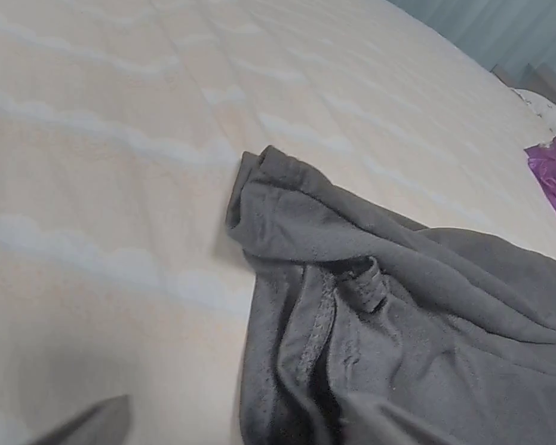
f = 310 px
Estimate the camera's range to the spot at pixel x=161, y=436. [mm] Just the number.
89
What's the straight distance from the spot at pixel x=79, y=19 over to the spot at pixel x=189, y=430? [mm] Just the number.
302
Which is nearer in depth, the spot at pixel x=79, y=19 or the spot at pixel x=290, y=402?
spot at pixel x=290, y=402
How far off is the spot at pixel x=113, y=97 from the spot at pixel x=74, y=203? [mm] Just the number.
86
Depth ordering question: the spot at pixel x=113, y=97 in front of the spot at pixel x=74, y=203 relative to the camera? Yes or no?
No
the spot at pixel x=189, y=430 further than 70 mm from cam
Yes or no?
Yes
